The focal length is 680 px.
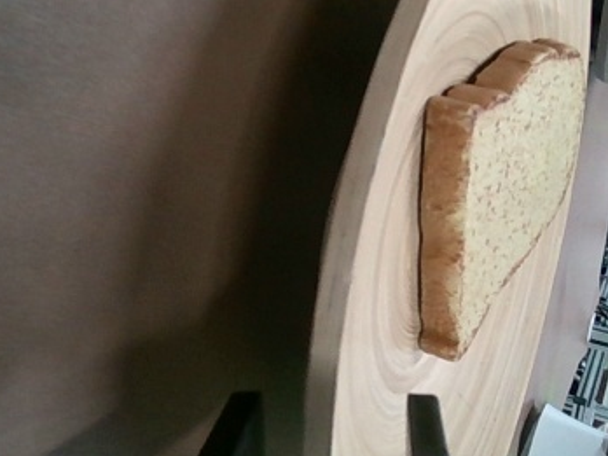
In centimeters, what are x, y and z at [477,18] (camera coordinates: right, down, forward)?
(6.7, -8.1, 25.4)

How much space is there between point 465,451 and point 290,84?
228 millimetres

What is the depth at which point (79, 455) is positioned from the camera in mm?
151

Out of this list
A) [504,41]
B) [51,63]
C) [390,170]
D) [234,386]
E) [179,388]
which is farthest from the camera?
[504,41]

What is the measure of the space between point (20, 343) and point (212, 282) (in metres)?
0.056

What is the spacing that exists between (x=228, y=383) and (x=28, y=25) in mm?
112

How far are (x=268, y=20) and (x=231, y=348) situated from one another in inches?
3.51

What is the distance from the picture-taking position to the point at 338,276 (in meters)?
0.141

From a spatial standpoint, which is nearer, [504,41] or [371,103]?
[371,103]

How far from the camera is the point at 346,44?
0.697 ft

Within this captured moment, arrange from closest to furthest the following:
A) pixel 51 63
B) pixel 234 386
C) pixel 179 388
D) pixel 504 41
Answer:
1. pixel 51 63
2. pixel 179 388
3. pixel 234 386
4. pixel 504 41

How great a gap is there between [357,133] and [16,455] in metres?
0.091

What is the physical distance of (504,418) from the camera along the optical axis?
36.8 cm

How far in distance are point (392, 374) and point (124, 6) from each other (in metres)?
0.177

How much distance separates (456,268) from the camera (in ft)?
0.865

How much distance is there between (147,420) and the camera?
0.168 metres

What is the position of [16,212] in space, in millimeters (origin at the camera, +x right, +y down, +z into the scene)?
(-50, -3, 124)

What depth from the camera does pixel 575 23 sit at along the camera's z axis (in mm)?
328

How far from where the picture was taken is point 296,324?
22.1 cm

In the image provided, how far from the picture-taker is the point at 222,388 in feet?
0.632

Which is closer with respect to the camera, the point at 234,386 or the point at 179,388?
the point at 179,388

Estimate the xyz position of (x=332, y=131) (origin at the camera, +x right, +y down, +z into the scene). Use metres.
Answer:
(0.010, -0.031, 0.216)

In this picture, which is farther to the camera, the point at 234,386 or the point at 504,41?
the point at 504,41
